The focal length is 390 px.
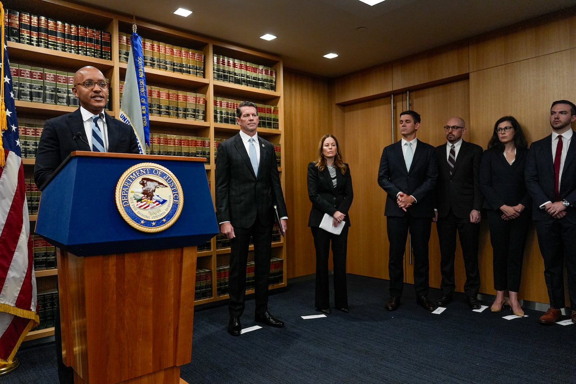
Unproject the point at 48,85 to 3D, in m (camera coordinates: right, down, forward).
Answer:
(-1.85, -0.82, 3.03)

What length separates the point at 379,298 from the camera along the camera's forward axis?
4.02 metres

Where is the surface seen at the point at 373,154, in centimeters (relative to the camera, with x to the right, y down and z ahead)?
(112, -49, 513)

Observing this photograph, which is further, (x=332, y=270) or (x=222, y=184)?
(x=332, y=270)

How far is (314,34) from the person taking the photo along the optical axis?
393 centimetres

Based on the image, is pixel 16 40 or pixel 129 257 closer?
pixel 129 257

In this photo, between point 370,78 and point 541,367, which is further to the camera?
point 370,78

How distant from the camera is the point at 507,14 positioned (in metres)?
3.49

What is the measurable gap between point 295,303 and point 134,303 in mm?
2622

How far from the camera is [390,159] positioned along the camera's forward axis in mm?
3695

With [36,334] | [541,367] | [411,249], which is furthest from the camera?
[411,249]

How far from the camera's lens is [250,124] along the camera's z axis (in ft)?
9.84

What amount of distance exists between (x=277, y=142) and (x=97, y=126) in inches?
110

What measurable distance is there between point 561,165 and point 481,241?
1.08 meters

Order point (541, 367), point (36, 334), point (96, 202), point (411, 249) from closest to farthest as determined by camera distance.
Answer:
point (96, 202) → point (541, 367) → point (36, 334) → point (411, 249)

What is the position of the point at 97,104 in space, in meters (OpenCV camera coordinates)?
(-0.89, -0.41, 1.83)

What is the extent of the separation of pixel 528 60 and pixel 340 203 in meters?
2.22

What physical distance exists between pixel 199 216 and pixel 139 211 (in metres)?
0.24

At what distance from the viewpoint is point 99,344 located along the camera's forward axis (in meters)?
1.32

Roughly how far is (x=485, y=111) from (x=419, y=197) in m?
1.26

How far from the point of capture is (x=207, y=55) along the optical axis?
13.1 feet

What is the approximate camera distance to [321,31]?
152 inches

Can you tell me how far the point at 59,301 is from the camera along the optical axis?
5.40ft
